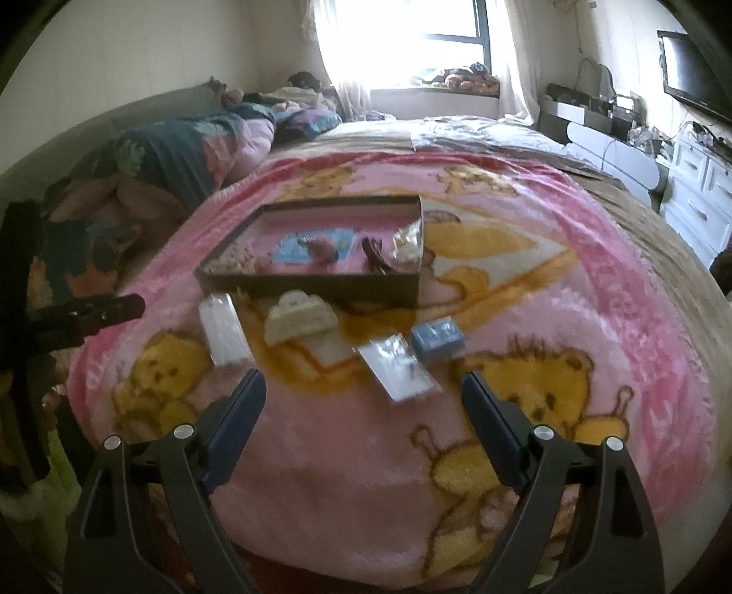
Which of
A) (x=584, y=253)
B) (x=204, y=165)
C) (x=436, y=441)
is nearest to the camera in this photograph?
(x=436, y=441)

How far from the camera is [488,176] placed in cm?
59.1

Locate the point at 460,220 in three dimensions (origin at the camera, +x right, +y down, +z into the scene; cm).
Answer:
(16.1, -13.4, 43.7)

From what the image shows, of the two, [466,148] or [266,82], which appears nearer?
[466,148]

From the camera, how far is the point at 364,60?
79.34 inches

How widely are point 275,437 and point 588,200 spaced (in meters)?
0.740

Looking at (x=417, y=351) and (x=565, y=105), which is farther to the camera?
(x=565, y=105)

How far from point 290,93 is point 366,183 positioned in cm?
209.9

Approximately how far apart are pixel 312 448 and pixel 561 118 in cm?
281.3

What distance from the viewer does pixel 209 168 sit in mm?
589

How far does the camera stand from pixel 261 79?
6.956ft

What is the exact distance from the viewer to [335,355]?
0.841 ft

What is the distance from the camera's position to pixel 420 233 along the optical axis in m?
0.347

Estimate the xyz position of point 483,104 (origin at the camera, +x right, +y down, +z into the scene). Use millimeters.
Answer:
(1206, -1958, 2115)

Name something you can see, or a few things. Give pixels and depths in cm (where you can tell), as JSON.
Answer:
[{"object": "small flat packet", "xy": [396, 365], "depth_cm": 22.6}, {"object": "blue card", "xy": [436, 341], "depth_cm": 23.1}, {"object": "bright window", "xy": [411, 32]}, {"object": "dark shallow box", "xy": [320, 285], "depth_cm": 30.5}, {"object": "clear packet", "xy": [224, 336]}]

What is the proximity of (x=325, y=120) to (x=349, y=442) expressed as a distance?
1.644m

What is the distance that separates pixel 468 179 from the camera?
1.893 feet

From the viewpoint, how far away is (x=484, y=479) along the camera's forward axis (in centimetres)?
15.9
